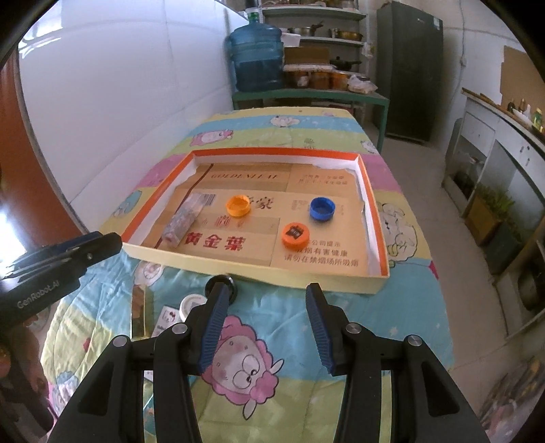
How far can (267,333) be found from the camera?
165mm

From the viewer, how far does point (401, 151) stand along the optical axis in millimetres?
1480

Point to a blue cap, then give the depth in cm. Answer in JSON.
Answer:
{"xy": [322, 209], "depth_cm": 25.6}

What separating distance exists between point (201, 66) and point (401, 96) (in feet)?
5.88

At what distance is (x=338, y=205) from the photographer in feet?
0.85

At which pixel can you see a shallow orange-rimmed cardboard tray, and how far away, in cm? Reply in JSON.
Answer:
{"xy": [374, 218], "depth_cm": 21.4}

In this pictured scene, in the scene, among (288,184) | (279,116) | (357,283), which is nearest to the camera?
(357,283)

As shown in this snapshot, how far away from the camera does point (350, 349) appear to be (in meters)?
0.07

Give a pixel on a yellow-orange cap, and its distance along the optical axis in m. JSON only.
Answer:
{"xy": [238, 205], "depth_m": 0.268}

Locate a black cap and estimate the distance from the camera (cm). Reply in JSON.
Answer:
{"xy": [235, 290], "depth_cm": 18.8}

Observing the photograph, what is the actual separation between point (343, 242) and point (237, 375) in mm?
172

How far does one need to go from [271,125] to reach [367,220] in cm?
39.0

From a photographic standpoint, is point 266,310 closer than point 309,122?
Yes

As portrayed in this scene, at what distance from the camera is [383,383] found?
0.12 m

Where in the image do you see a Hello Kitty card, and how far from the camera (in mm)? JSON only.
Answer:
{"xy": [165, 318], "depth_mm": 168}

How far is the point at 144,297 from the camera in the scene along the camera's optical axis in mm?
177

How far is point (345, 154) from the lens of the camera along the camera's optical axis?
0.31m

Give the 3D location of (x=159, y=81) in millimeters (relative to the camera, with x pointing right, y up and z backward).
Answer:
(-274, 381, -374)

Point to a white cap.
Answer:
[191, 303]

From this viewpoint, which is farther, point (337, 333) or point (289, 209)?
point (289, 209)

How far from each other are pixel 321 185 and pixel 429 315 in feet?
0.73

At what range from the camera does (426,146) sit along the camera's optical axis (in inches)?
62.44

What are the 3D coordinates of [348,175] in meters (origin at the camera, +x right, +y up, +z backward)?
(0.124, 0.090, -0.304)
